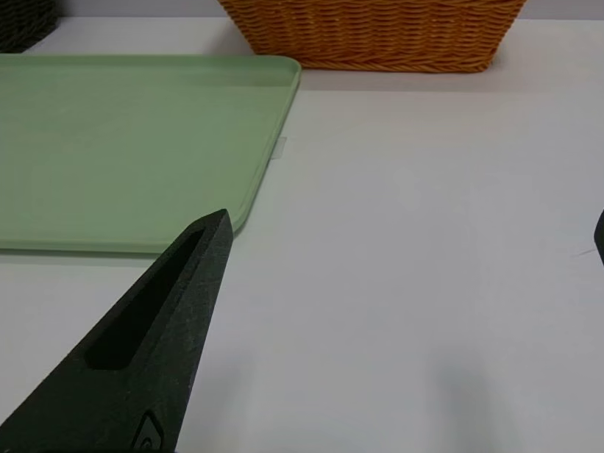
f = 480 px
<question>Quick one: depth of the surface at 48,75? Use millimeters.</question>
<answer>Looks like 485mm.</answer>
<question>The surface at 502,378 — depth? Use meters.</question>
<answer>Somewhere near 0.19m.</answer>
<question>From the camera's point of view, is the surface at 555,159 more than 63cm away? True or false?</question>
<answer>false</answer>
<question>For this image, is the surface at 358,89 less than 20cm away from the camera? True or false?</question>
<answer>false</answer>
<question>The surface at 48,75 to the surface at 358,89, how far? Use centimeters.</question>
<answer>They're about 29cm apart.</answer>
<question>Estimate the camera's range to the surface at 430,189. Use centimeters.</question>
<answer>The depth is 30cm.</answer>
